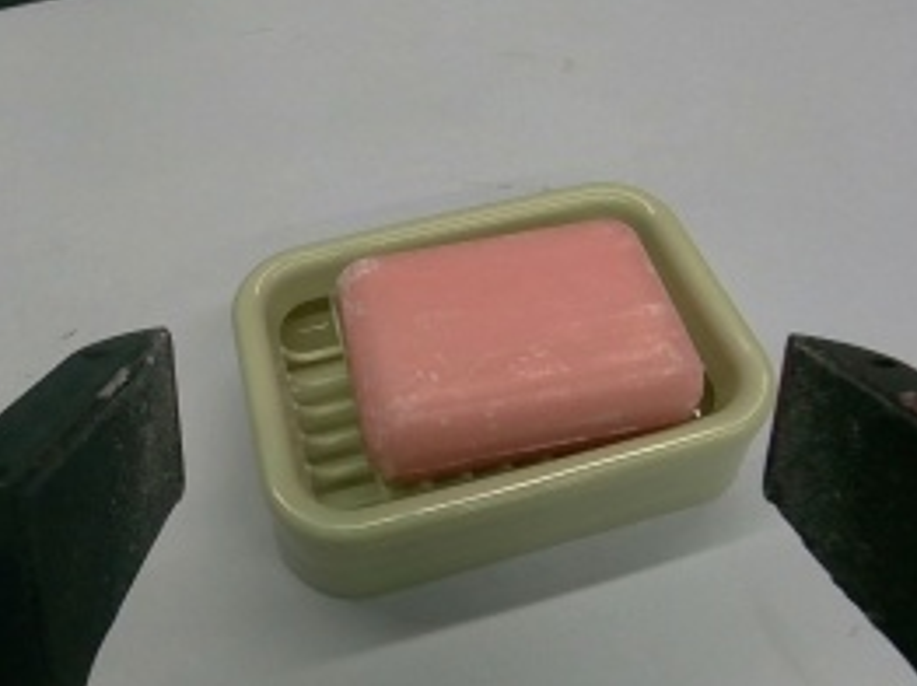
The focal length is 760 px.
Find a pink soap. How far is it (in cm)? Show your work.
Position in the image: (516, 334)
Edges: (354, 377), (677, 313)
Span in pixels = √((677 - 354)² + (377 - 313)²) = 329 px
Actual span ≈ 7.5 cm
Depth = focal length · actual span / span in pixels = 760 · 7.5 / 329 = 17.3 cm
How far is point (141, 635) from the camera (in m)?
0.18
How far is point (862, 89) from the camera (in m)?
0.28
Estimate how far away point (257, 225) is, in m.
0.25
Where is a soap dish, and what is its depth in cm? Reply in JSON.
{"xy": [376, 537], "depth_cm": 16.0}
